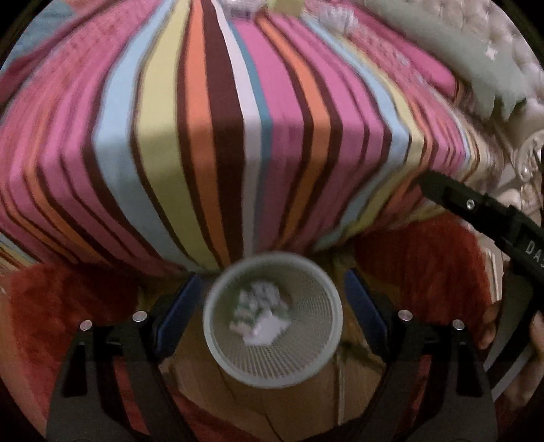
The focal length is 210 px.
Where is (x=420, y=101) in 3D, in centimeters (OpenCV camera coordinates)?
(24.2, -19.6, 23.4)

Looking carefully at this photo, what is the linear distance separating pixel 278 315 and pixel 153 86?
51.3 cm

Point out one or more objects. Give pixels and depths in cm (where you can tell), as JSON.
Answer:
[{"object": "bed", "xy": [237, 135], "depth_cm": 14.5}, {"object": "wooden floor", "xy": [299, 407]}, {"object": "flat white wrapper", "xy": [267, 331], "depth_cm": 46.0}]

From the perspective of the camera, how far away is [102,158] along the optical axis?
0.382ft

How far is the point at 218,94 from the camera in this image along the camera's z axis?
138 mm

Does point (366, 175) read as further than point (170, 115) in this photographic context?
Yes

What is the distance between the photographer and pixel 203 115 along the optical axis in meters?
0.13

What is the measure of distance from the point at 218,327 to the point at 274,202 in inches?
10.65

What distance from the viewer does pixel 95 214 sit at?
0.494 feet

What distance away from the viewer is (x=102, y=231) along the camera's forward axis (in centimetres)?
17.5

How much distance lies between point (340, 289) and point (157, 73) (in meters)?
0.66

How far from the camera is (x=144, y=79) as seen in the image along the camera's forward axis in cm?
12.6

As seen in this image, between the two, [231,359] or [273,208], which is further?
[231,359]

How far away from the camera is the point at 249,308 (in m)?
0.46

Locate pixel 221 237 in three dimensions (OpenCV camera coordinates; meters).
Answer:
(-0.064, 0.021, 0.259)

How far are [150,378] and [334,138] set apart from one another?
0.20 m

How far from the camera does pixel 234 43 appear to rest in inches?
6.53

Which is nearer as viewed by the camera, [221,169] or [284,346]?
[221,169]
